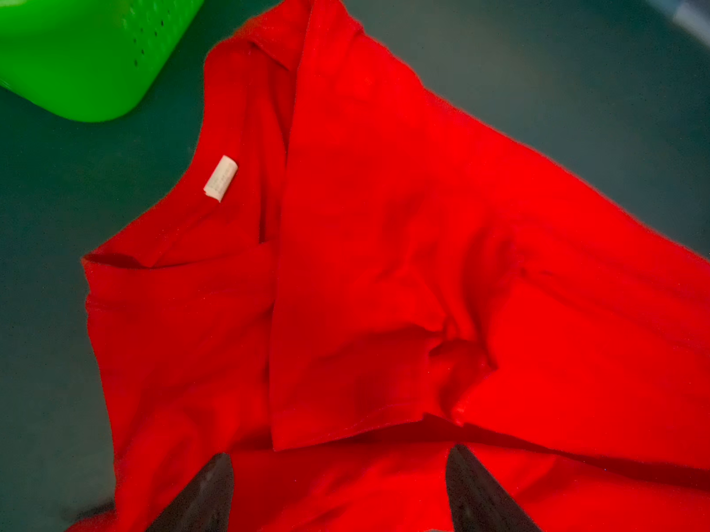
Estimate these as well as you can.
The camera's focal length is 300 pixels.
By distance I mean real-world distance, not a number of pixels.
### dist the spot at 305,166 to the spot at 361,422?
15.5 centimetres.

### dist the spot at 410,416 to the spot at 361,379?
3.4 centimetres.

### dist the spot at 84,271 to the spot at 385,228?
18.3 centimetres.

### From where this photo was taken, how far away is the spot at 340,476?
16.0 centimetres.

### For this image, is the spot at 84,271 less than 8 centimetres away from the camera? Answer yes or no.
No.

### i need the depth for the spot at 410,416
17.6 centimetres.

